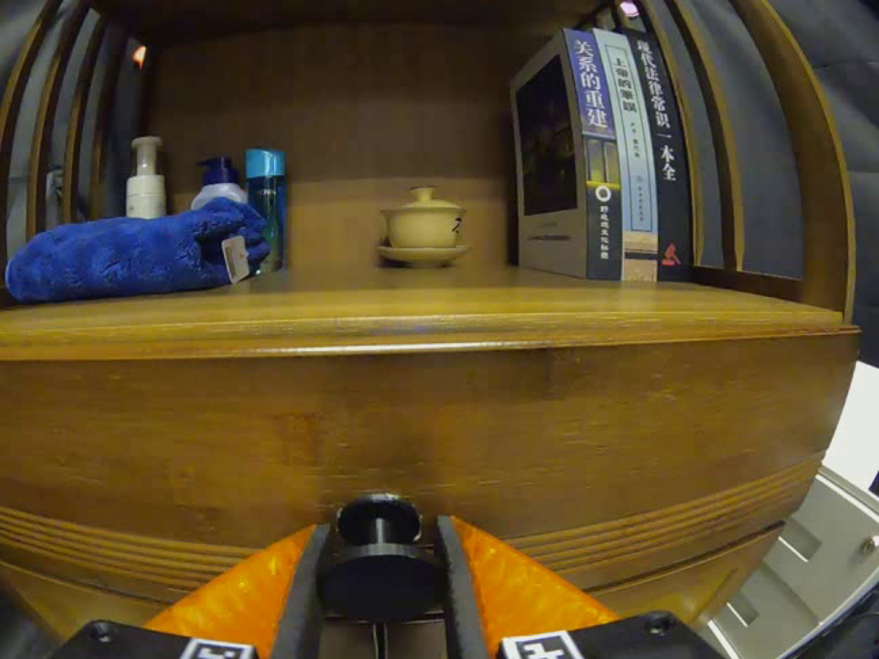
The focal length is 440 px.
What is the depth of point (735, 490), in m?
0.160
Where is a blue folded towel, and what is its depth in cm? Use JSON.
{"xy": [132, 252], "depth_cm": 23.7}
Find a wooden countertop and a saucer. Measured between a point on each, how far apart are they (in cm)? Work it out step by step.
Wooden countertop: at (369, 316), depth ~ 15.0 cm
Saucer: at (423, 258), depth ~ 41.1 cm
Offset in the image plane ~ 10.0 cm
Depth offset = 41.1 - 15.0 = 26.1 cm
Straight-line distance = sqrt(offset in the image plane**2 + depth offset**2) = sqrt(10.0**2 + 26.1**2) = 28.0 cm
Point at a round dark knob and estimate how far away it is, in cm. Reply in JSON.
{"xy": [379, 560], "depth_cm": 11.3}
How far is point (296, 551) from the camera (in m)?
0.127
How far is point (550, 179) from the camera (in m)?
0.349
